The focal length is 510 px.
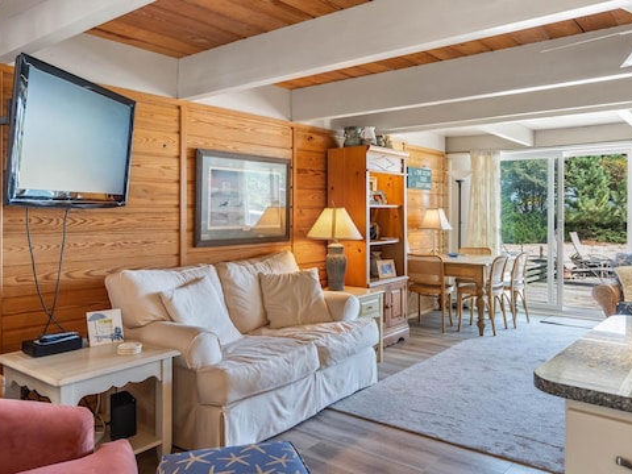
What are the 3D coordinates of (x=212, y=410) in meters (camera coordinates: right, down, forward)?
(-0.54, 0.91, 2.68)

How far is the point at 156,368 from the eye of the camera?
2585mm

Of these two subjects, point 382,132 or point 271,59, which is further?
point 382,132

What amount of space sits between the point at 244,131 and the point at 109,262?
1.55 metres

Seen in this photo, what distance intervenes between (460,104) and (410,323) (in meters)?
2.67

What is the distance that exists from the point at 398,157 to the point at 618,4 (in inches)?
129

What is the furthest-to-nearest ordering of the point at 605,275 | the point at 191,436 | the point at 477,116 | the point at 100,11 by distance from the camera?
the point at 605,275 → the point at 477,116 → the point at 191,436 → the point at 100,11

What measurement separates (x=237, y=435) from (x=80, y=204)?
4.96 feet

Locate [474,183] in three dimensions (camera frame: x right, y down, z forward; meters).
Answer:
(2.16, -0.73, 7.05)

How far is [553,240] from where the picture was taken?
6763 mm

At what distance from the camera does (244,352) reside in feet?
10.0

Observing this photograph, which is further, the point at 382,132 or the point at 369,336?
the point at 382,132

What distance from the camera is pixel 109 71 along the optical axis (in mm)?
3203

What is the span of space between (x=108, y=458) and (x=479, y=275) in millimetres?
4638

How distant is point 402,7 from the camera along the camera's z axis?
2.52m

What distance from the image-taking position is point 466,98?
3634mm

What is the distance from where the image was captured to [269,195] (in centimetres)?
435

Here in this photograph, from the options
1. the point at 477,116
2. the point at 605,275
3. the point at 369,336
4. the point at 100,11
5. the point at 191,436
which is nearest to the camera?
the point at 100,11

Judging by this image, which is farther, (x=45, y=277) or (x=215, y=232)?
(x=215, y=232)

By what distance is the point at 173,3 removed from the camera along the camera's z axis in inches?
104

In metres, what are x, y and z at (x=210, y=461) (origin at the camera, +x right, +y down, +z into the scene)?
(-0.36, 0.77, 1.74)

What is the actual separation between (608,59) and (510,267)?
3364mm

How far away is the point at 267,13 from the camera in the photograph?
9.23ft
